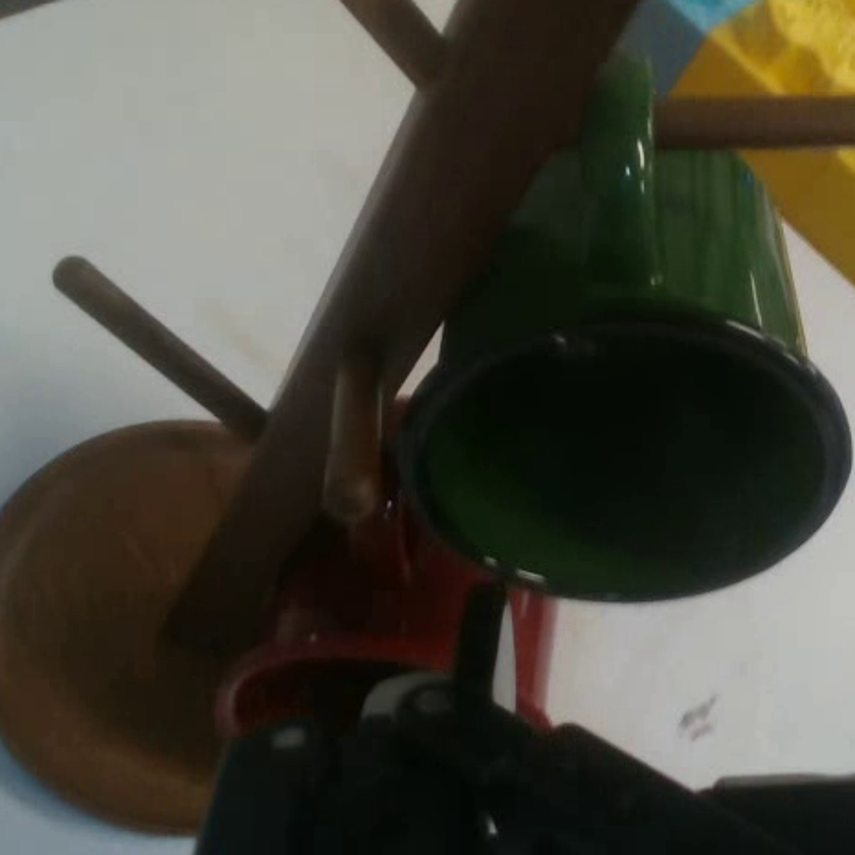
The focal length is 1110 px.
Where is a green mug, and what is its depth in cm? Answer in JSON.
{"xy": [624, 432], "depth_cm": 27.6}
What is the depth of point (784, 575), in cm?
50.8
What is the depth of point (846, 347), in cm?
61.5
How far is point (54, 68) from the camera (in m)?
0.477
